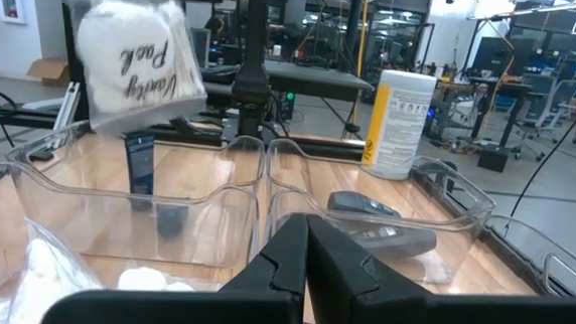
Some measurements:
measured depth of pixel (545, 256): 0.4 m
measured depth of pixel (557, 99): 4.9 m
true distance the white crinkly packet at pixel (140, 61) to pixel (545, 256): 0.5 m
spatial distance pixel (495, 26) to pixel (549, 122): 1.7 m
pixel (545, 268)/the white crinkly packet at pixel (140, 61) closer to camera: The white crinkly packet at pixel (140, 61)
